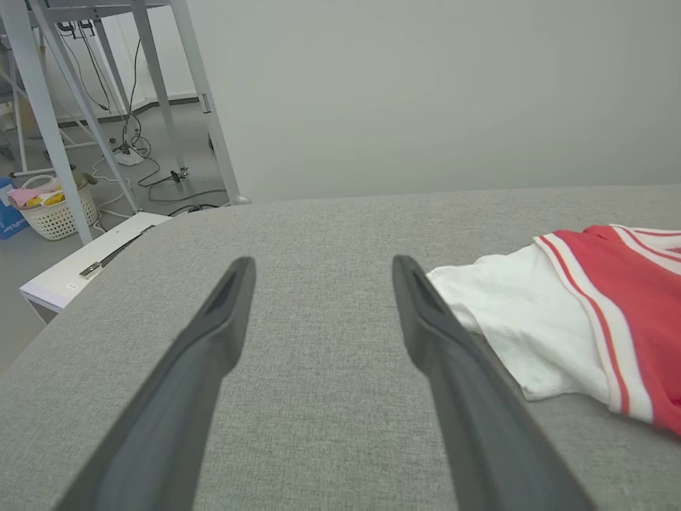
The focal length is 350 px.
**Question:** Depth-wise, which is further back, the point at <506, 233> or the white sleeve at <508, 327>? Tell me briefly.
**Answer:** Farther: the point at <506, 233>

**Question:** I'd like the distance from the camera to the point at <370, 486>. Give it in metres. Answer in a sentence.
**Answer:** The point at <370, 486> sits about 0.174 m away.

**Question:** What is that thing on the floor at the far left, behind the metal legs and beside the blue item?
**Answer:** It's a cream basket with holes in its sides and some colourful items inside.

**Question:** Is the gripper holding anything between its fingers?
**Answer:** No, it's empty.

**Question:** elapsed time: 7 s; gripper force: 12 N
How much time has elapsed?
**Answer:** 7 s

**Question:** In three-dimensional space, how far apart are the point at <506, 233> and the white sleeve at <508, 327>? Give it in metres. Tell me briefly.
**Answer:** Looks like 0.132 m.

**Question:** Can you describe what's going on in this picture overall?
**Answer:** Two dark grey gripper fingers reach over a grey fabric-covered surface, with a red and white piece of clothing lying on the right. Behind it is a plain pale panel, and on the left you can see metal frame legs, cables on the floor and some stored items.

